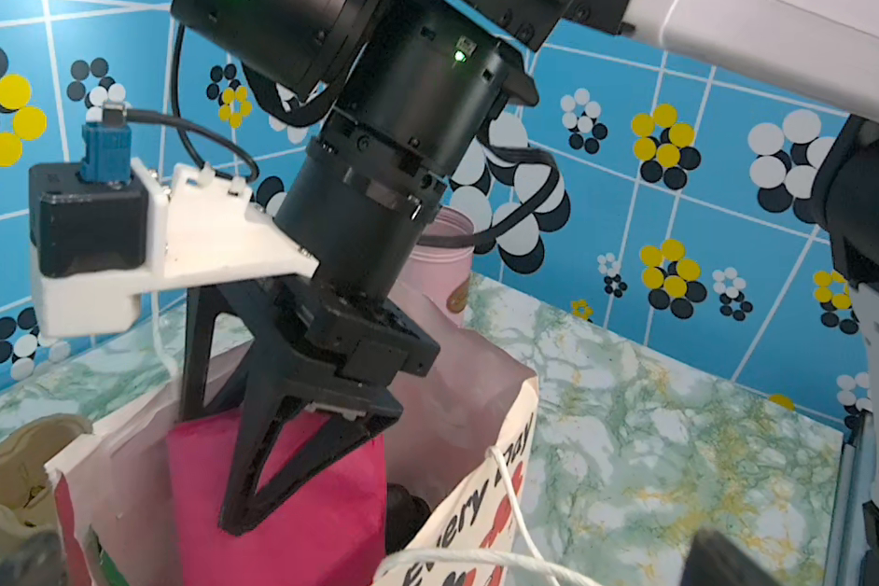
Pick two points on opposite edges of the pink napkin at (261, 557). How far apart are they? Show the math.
Actual size ≈ 8.9 cm
Edges: (181, 565), (384, 546)
Size in pixels = √((384 − 181)² + (565 − 546)²) = 204 px
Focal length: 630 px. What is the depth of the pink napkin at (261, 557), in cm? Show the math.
Depth = focal length × actual size ÷ size in pixels = 630 × 8.9 ÷ 204 = 27.5 cm
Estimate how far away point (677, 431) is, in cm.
67.0
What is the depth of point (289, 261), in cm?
23.2
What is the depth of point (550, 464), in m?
0.62
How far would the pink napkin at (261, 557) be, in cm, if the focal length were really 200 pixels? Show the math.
Depth = focal length × actual size ÷ size in pixels = 200 × 8.9 ÷ 204 = 8.7 cm
